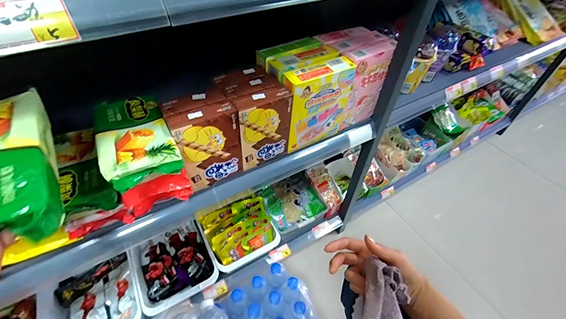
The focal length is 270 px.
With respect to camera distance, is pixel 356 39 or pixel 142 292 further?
pixel 142 292

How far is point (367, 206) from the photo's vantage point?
1.089 meters

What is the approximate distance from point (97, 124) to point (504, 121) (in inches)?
70.45

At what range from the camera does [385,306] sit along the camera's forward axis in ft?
1.265

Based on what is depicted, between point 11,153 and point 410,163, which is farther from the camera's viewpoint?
point 410,163

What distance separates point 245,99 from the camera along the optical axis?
17.57 inches

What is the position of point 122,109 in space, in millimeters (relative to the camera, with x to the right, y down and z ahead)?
(-263, -82, 438)

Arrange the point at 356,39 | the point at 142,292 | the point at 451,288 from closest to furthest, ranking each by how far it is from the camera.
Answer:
the point at 356,39
the point at 142,292
the point at 451,288

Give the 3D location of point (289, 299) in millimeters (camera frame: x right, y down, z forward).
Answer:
(20, 400, 774)

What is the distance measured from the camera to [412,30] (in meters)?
0.538

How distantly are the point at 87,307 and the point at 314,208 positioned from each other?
2.353ft

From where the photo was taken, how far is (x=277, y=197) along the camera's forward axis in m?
0.969

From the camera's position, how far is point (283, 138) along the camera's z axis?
536 millimetres

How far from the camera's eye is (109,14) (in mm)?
255

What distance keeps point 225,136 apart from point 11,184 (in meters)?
0.262

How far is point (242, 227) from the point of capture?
2.718 feet

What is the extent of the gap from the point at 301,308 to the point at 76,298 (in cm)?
63.4

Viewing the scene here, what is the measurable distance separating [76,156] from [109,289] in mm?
553

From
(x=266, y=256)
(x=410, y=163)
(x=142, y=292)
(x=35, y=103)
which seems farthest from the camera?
(x=410, y=163)

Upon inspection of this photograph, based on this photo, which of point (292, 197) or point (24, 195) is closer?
point (24, 195)

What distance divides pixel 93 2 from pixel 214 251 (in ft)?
2.300

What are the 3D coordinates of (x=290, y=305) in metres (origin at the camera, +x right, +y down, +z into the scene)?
(0.022, 0.414, 0.772)

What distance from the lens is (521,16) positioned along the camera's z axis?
3.665 feet
